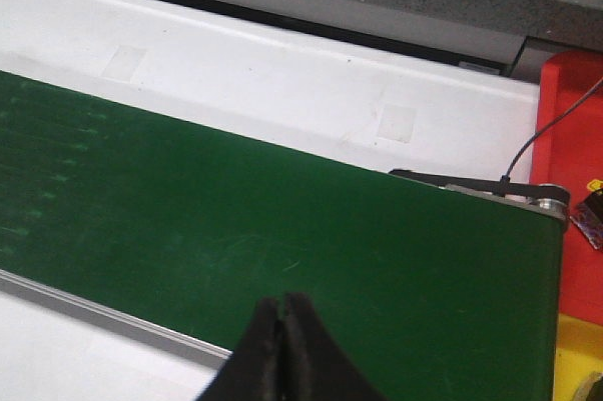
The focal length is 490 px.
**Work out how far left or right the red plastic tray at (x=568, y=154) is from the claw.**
right: 239 millimetres

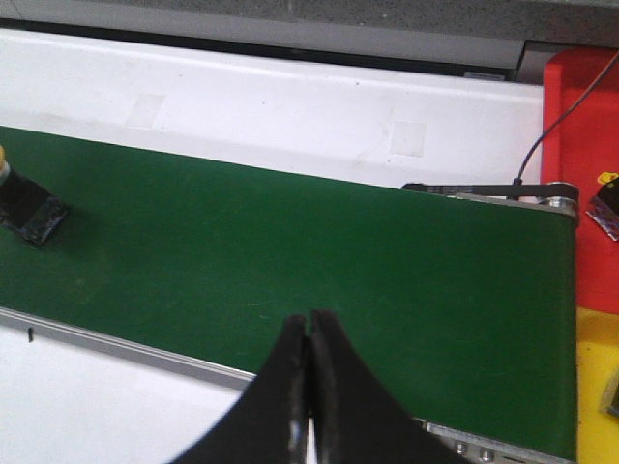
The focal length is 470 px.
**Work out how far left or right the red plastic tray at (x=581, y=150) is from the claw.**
right: 234 millimetres

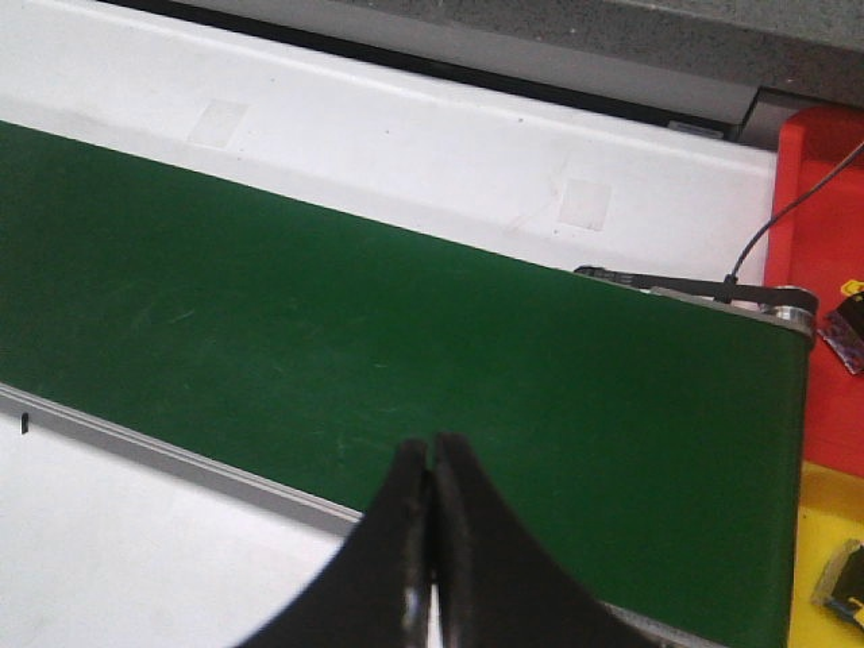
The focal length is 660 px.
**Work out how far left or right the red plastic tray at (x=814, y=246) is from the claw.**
right: 238 millimetres

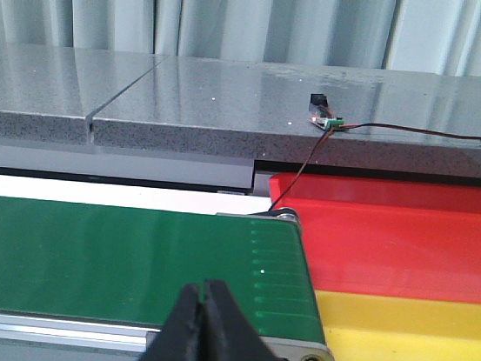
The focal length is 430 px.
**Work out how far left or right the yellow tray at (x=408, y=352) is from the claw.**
right: 163 millimetres

